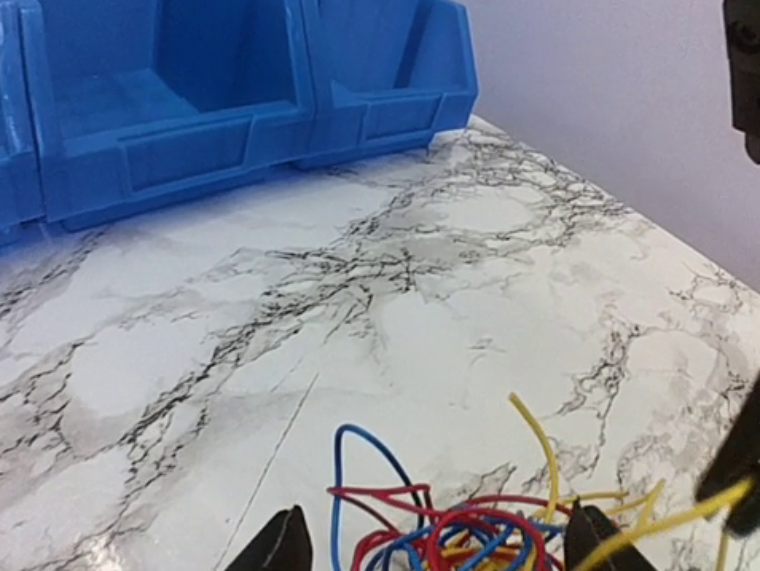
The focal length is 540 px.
If I push the blue plastic three-compartment bin located at [97, 85] from its left side, will it move away from the centre or toward the centre of the photo? Toward the centre.
Where should a highlight box go to cover the blue plastic three-compartment bin located at [97, 85], left or right? Left.
